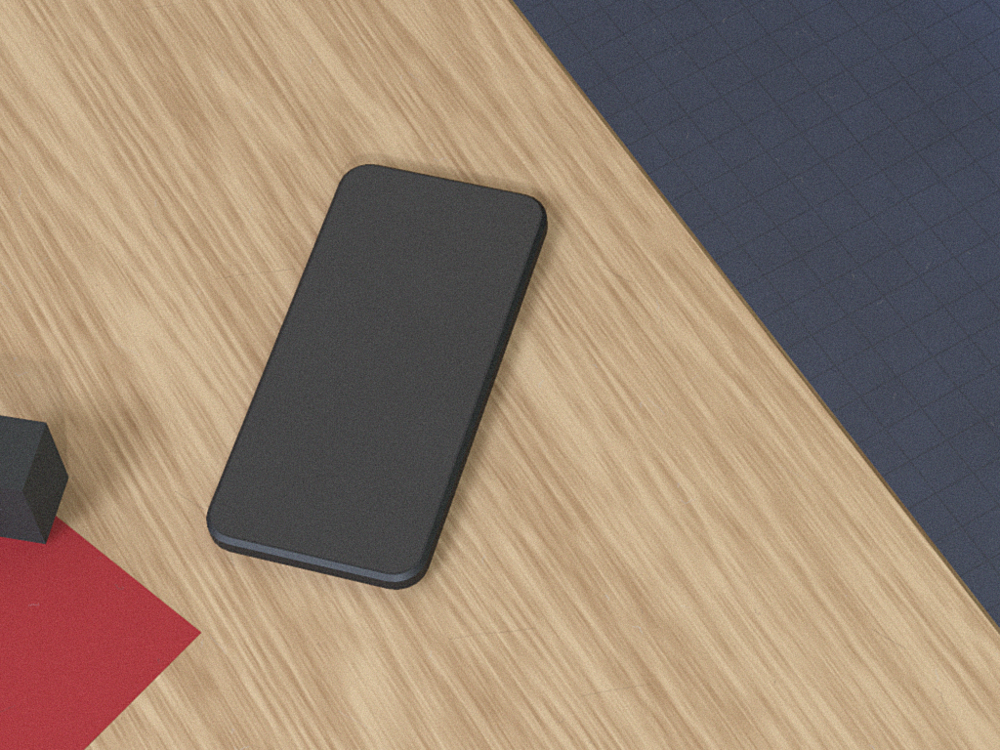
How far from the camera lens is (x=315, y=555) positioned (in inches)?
33.15

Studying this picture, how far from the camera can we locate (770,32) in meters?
1.95

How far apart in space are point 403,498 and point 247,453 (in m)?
0.05

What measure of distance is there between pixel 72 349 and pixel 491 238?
137 mm

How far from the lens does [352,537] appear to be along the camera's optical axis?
0.84 meters

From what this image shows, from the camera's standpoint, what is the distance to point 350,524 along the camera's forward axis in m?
0.85

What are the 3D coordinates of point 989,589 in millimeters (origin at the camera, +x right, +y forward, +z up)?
(295, 1714, -129)

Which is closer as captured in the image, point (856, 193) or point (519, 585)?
point (519, 585)

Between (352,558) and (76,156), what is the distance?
0.610ft

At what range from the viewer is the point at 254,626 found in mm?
840

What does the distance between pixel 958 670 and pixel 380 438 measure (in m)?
0.19

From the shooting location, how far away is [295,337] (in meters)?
0.88

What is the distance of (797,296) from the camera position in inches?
72.32

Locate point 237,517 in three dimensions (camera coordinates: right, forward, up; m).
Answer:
(-0.078, 0.851, -0.042)

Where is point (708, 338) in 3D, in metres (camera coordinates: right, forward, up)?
(0.065, 0.881, 0.011)

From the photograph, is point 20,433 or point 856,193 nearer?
point 20,433

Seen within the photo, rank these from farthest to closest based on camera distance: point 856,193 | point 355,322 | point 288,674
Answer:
point 856,193
point 355,322
point 288,674

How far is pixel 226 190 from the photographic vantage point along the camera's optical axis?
0.93 m

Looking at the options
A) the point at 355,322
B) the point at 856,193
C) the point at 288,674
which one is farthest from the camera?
the point at 856,193

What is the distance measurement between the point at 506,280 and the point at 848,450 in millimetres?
120

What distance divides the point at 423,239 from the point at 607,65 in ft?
3.50

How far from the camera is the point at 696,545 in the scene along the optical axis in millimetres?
843
